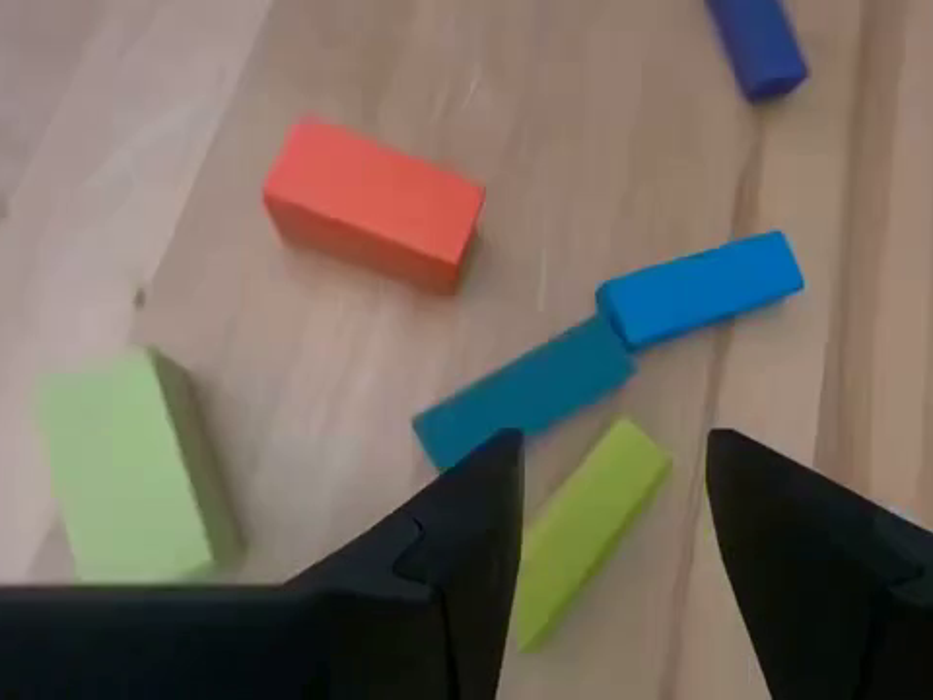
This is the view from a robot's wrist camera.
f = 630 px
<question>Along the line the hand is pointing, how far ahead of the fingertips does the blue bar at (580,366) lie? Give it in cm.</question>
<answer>9.8cm more.</answer>
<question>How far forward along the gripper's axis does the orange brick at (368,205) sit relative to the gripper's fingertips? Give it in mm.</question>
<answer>95mm forward.</answer>
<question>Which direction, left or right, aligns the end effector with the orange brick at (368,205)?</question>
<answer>It's left for the orange brick at (368,205).</answer>
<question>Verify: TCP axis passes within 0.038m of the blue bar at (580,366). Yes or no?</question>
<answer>Yes</answer>
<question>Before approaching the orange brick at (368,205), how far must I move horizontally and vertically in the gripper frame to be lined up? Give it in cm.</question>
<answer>Shift 6.6cm left and 3.4cm up.</answer>
